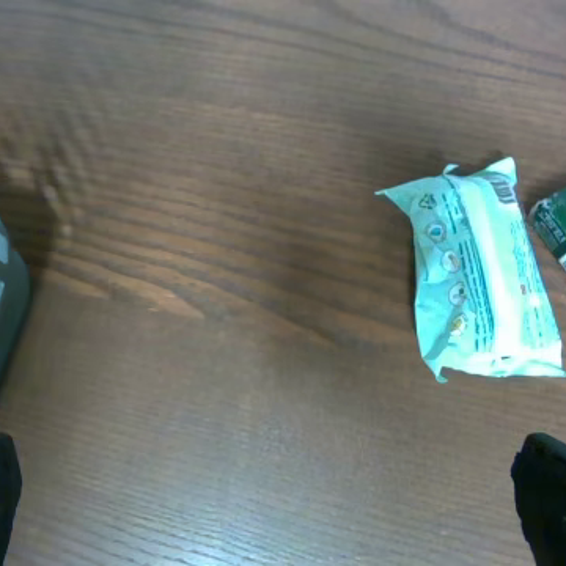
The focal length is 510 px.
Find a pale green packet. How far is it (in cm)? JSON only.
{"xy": [488, 335], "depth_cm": 24.7}
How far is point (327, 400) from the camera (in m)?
0.280
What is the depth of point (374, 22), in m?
0.348
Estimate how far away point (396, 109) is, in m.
0.328
